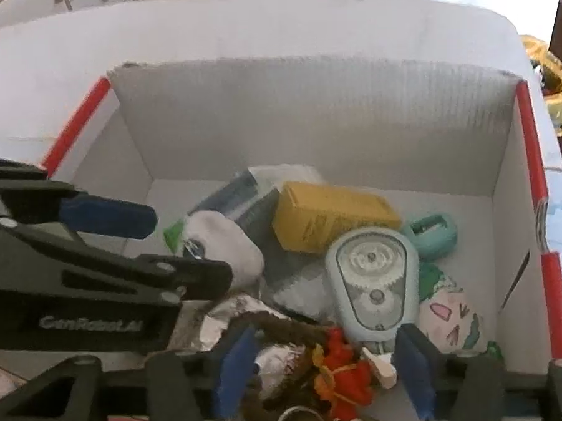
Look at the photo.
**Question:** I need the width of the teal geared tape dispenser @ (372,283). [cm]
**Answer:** roughly 4 cm

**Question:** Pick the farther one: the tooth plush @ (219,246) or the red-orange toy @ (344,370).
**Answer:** The tooth plush lies farther out.

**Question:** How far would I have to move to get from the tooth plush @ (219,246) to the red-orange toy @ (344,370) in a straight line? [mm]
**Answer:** Approximately 92 mm.

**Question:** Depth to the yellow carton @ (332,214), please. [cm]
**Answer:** It's about 26 cm away.

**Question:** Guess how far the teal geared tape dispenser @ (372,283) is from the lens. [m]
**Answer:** 0.23 m.

